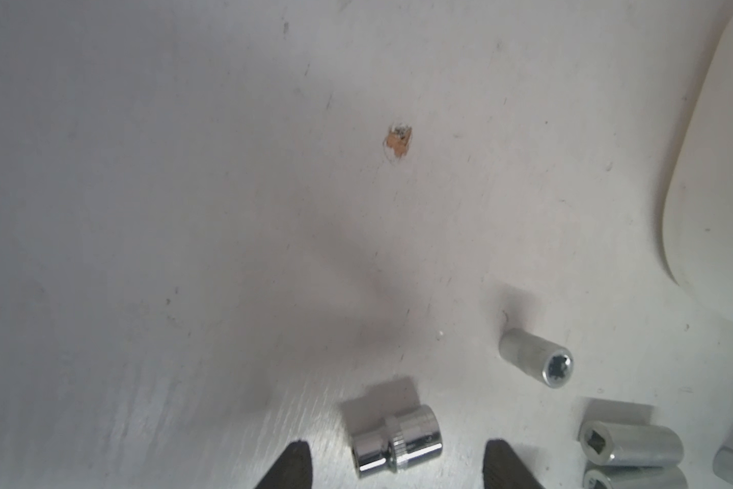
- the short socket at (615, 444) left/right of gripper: Right
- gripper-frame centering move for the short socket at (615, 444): 10 centimeters right; 5 centimeters down
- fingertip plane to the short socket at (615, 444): 3 centimeters
